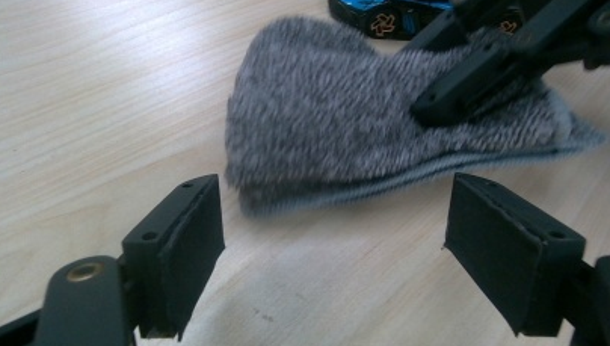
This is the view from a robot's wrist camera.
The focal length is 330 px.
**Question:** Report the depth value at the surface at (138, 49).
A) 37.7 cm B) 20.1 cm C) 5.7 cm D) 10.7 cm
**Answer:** B)

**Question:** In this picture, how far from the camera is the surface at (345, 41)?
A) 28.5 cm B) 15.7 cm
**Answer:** B)

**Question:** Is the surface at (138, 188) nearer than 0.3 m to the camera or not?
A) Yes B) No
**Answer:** A)

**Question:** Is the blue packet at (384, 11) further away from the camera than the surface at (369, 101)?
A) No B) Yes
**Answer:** B)

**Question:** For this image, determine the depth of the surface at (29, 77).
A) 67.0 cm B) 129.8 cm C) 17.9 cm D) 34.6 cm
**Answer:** C)

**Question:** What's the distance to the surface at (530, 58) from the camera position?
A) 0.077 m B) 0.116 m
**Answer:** B)

